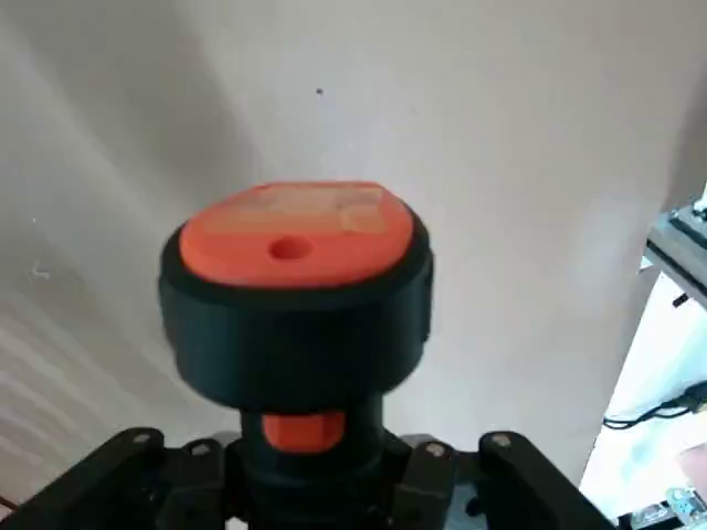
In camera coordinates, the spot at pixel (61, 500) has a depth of 9 cm.
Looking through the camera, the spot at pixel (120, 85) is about 22 cm away.
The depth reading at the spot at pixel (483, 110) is 28 cm.
